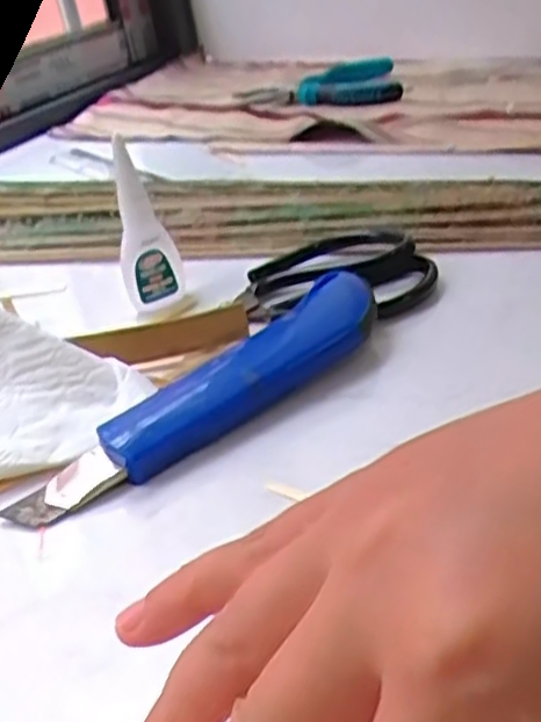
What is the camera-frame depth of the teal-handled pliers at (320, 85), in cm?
68.8
